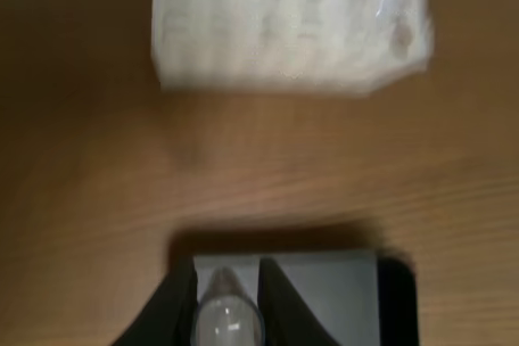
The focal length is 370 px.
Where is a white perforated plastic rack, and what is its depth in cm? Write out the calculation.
Pixel: (268, 26)
Edges: (154, 11), (428, 17)
Apparent size = √((428 - 154)² + (17 - 11)²) = 274 px
Physical size ≈ 18.3 cm
Distance = focal length · physical size / apparent size = 370 · 18.3 / 274 = 24.7 cm
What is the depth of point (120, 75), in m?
0.309
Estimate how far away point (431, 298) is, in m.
0.321
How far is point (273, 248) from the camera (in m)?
0.310
